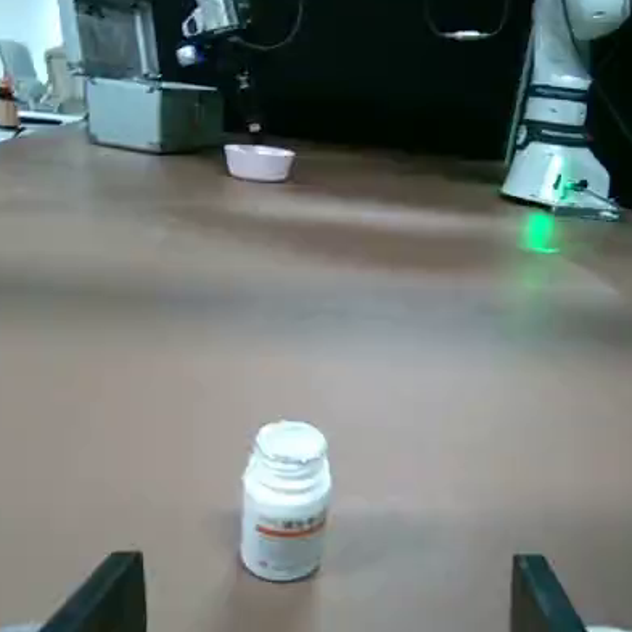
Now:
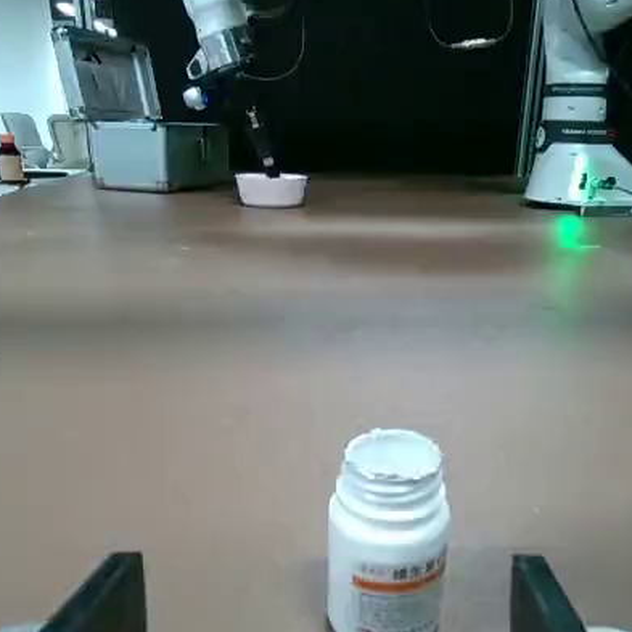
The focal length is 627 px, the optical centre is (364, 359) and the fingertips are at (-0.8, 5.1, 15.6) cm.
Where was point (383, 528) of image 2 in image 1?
[278, 493]
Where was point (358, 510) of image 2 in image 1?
[262, 480]
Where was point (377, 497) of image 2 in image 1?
[275, 472]
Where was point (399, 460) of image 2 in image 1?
[293, 446]
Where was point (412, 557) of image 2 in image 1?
[297, 514]
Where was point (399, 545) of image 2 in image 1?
[288, 506]
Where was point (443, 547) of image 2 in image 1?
[322, 510]
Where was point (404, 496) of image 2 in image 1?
[294, 472]
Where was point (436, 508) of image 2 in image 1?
[318, 482]
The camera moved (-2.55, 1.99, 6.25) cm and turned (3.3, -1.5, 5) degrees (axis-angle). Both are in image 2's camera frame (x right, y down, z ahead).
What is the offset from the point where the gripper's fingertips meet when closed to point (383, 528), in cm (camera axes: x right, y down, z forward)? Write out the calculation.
Match in image 1: (278, 493)
Lens distortion: small
Without the rotation = (278, 493) rotated by (-3.3, 1.5, -5) degrees = (307, 537)
Parallax in x = 307 - 383 = -76 px
Pixels from centre = 307 - 364 = -57 px
Depth = (focal length * move right - pixels from centre * move ahead) / parallax = (627 * (-2.55) - (-57) * 6.25) / (-76) = (-1598.85 - (-356.25)) / (-76) = -1242.6 / (-76) = 16.3 cm
Right of the camera = (x - centre x) * depth / focal length = (383 - 364) * 16.3 / 627 = 0.5 cm
Down from the camera = (y - centre y) * depth / focal length = (528 - 359) * 16.3 / 627 = 4.4 cm
Offset = (right, down, depth) - fingertips = (0.5, 4.4, 16.3) - (-0.8, 5.1, 15.6) = (1.3, -0.7, 0.7) cm
Is that point where the fingertips would close? maybe
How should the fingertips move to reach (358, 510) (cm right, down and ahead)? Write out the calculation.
Match in image 1: (262, 480)
Lens distortion: small
Without the rotation = (262, 480) rotated by (-3.3, 1.5, -5) degrees = (290, 525)
Parallax in x = 290 - 358 = -68 px
Pixels from centre = 290 - 364 = -74 px
Depth = (focal length * move right - pixels from centre * move ahead) / parallax = (627 * (-2.55) - (-74) * 6.25) / (-68) = (-1598.85 - (-462.5)) / (-68) = -1136.35 / (-68) = 16.7 cm
Right of the camera = (x - centre x) * depth / focal length = (358 - 364) * 16.7 / 627 = -0.2 cm
Down from the camera = (y - centre y) * depth / focal length = (510 - 359) * 16.7 / 627 = 4.0 cm
Offset = (right, down, depth) - fingertips = (-0.2, 4.0, 16.7) - (-0.8, 5.1, 15.6) = (0.6, -1.1, 1.1) cm
Is that point where the fingertips would close? maybe
